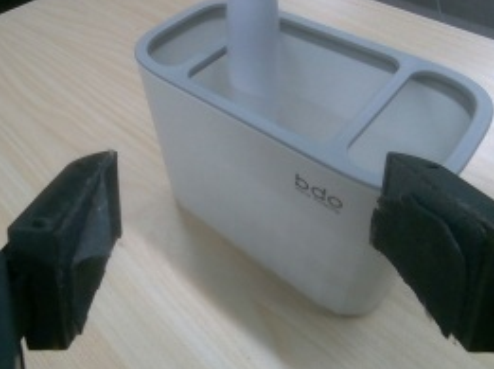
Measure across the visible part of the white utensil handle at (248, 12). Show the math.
True size ≈ 2.1 cm
Edge pixels: (228, 12), (277, 12)
Size in pixels = 277 − 228 = 49 px
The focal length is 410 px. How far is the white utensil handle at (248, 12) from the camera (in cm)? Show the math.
Distance = focal length × true size ÷ size in pixels = 410 × 2.1 ÷ 49 = 17.6 cm
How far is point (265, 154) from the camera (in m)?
0.16
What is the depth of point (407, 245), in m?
0.09
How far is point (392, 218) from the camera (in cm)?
9.2
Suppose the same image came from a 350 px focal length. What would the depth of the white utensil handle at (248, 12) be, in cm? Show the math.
Distance = focal length × true size ÷ size in pixels = 350 × 2.1 ÷ 49 = 15.0 cm
